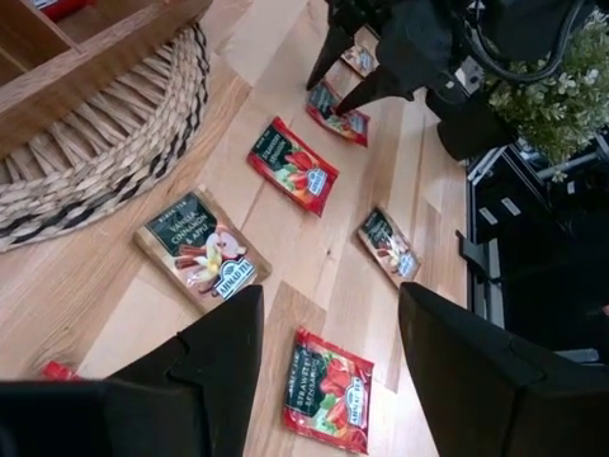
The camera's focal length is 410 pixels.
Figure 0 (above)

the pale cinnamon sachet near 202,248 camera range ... 253 mm.
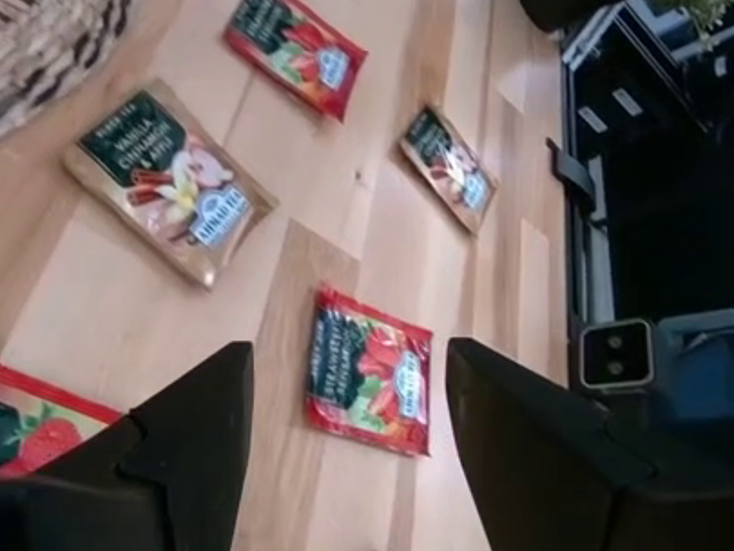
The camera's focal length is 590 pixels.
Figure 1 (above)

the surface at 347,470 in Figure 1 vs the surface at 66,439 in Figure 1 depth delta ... 79 mm.
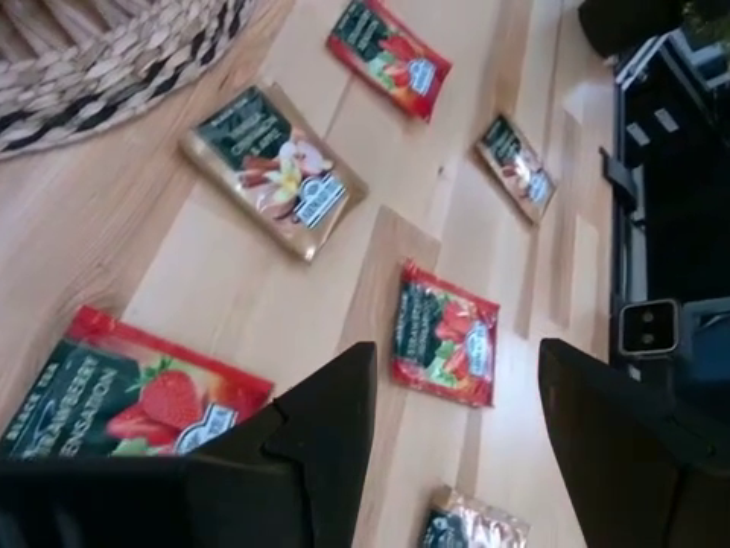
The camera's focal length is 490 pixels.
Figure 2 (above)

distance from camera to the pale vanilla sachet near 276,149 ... 238 mm.
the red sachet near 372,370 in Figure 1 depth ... 280 mm.
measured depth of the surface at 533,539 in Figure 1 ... 79 mm.
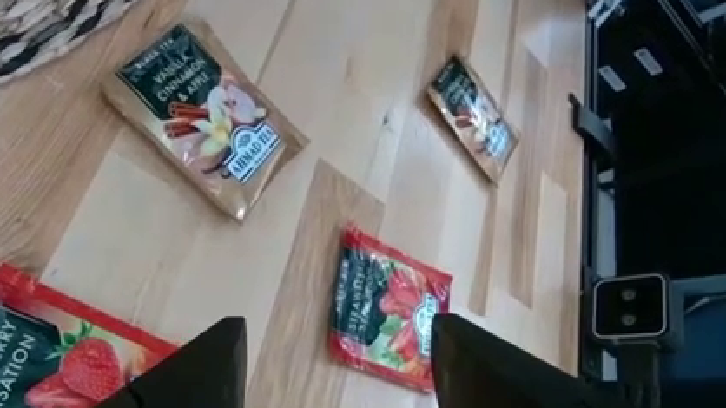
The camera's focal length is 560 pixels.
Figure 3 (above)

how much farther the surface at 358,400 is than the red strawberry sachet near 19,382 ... 93 mm.
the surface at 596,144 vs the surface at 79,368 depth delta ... 323 mm.
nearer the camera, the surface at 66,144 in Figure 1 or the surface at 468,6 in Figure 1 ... The surface at 66,144 in Figure 1.
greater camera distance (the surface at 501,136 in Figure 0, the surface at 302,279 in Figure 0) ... The surface at 501,136 in Figure 0.
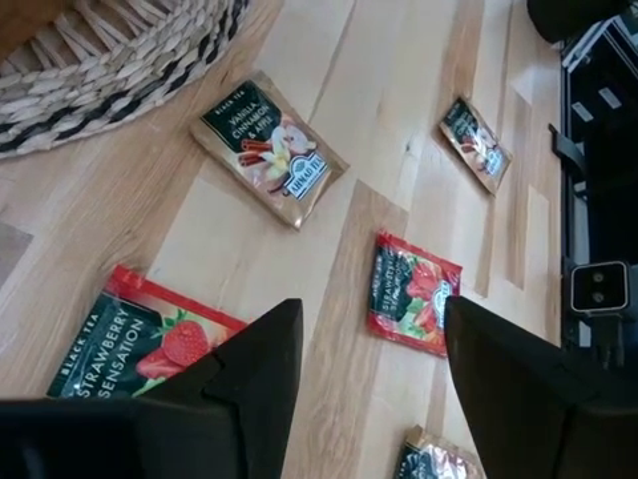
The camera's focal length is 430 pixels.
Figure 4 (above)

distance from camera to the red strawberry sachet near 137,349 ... 177 mm.
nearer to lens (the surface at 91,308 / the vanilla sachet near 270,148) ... The surface at 91,308.
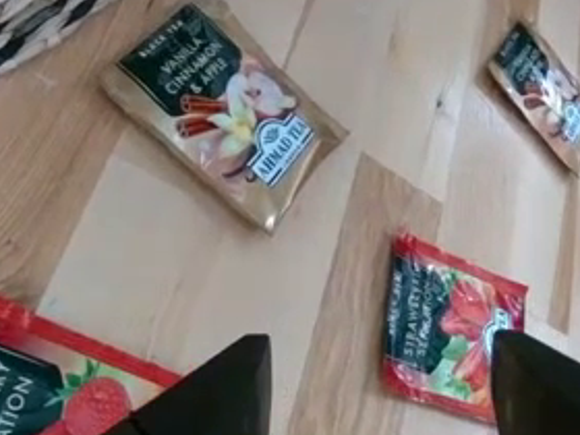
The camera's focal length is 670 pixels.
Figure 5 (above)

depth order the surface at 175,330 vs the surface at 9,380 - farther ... The surface at 175,330.
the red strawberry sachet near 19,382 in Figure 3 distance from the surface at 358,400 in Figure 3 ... 142 mm.
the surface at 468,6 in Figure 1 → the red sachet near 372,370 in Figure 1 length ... 333 mm.
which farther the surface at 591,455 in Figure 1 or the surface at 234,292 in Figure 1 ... The surface at 234,292 in Figure 1.
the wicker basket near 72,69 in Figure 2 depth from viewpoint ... 197 mm.
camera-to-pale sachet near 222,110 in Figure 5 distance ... 239 mm.
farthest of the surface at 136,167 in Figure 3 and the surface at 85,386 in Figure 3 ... The surface at 136,167 in Figure 3.
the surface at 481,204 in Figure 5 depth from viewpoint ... 305 mm.
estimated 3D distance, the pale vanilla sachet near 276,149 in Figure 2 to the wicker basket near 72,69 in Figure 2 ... 82 mm.
